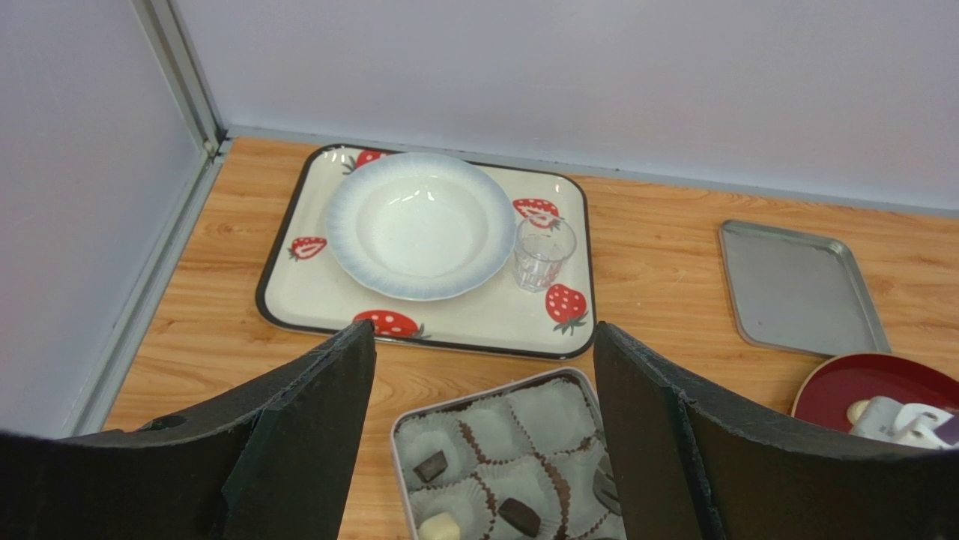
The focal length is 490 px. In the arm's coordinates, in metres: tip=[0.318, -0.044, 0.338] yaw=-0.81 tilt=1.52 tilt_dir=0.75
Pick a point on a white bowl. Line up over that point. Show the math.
White bowl: pixel (421, 227)
Going straight down, the gripper lands at: (434, 520)
Error right in the image ≈ -0.037 m
Error up in the image ≈ 0.306 m
Image right, in the arm's axes = (cos(yaw), sin(yaw)) = (cos(-0.81), sin(-0.81)) = (0.689, -0.724)
Image up, in the arm's axes = (-sin(yaw), cos(yaw)) = (0.724, 0.689)
Move = error right × image right + error up × image up = -0.037 × (0.689, -0.724) + 0.306 × (0.724, 0.689) = (0.196, 0.238) m
New position = tip + move = (0.318, -0.044) + (0.196, 0.238) = (0.514, 0.194) m
Length of the move = √(0.196² + 0.238²) = 0.308 m
Lined up before moving (within 0.02 m)? 0.308 ≥ 0.02, so no
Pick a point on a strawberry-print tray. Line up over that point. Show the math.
Strawberry-print tray: pixel (500, 319)
Going straight down, the gripper lands at: (434, 520)
Error right in the image ≈ 0.058 m
Error up in the image ≈ 0.203 m
Image right, in the arm's axes = (cos(yaw), sin(yaw)) = (cos(-0.81), sin(-0.81)) = (0.689, -0.724)
Image up, in the arm's axes = (-sin(yaw), cos(yaw)) = (0.724, 0.689)
Move = error right × image right + error up × image up = 0.058 × (0.689, -0.724) + 0.203 × (0.724, 0.689) = (0.187, 0.098) m
New position = tip + move = (0.318, -0.044) + (0.187, 0.098) = (0.505, 0.054) m
Length of the move = √(0.187² + 0.098²) = 0.211 m
Lined up before moving (within 0.02 m)? 0.211 ≥ 0.02, so no
